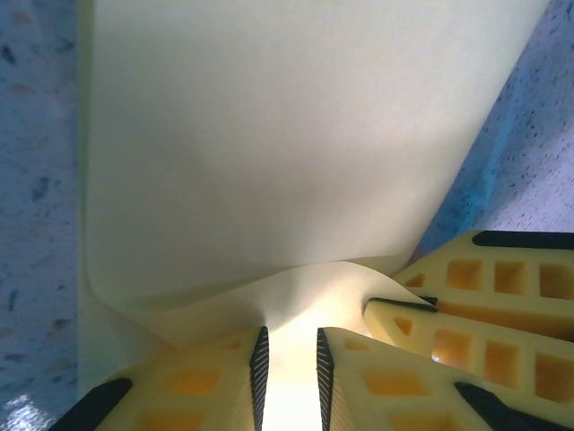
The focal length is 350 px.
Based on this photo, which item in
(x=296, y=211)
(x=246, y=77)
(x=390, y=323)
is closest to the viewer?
(x=246, y=77)

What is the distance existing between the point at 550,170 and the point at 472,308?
125mm

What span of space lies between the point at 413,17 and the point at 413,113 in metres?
0.023

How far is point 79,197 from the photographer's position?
53mm

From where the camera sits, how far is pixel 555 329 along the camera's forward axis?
9.0cm

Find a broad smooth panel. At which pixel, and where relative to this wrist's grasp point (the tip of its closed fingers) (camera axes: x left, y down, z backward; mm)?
[287, 134], offset (1, -51, 22)

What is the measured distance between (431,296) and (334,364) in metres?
0.052

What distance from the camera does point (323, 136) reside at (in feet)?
0.251

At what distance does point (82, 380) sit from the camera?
67 mm

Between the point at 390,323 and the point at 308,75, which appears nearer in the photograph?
the point at 308,75

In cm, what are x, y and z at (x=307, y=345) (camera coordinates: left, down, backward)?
(-0.6, 4.1, -10.9)

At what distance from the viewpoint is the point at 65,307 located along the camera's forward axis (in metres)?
0.059

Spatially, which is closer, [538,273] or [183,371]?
[183,371]

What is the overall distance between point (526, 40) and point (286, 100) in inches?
3.61

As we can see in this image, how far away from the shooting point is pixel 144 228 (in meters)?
0.062

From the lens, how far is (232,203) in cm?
7.0

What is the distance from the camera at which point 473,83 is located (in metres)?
0.102

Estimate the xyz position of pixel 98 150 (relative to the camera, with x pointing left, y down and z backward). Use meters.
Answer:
(0.028, -0.010, -0.052)
